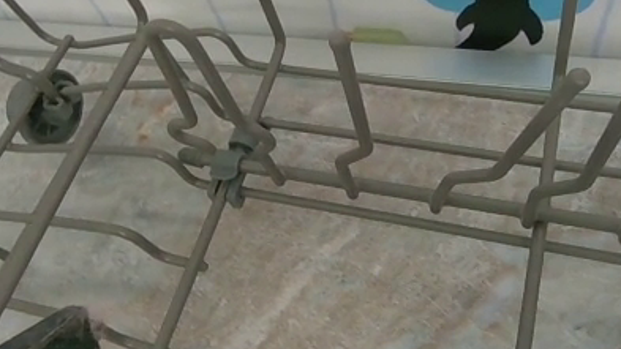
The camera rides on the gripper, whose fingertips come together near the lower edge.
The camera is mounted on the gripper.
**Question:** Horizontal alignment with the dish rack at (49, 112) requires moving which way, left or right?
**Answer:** Left.

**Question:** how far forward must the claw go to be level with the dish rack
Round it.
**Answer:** 17 cm.

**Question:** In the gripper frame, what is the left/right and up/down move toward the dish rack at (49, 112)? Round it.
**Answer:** Left 14 cm; down 4 cm.

